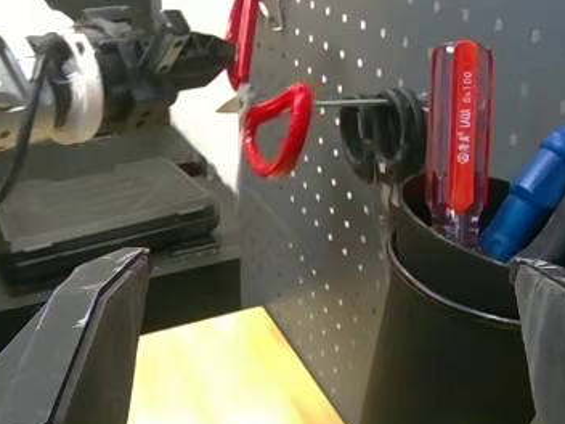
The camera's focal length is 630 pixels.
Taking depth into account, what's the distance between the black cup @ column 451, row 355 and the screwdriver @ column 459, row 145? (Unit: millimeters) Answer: 79 mm
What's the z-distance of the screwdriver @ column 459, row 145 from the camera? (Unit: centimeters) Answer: 24.1 cm
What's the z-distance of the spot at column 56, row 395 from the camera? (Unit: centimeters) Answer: 8.0 cm
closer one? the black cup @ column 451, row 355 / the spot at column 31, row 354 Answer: The spot at column 31, row 354
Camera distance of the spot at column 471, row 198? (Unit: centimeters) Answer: 24.3 cm
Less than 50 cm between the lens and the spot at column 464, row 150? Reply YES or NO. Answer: YES
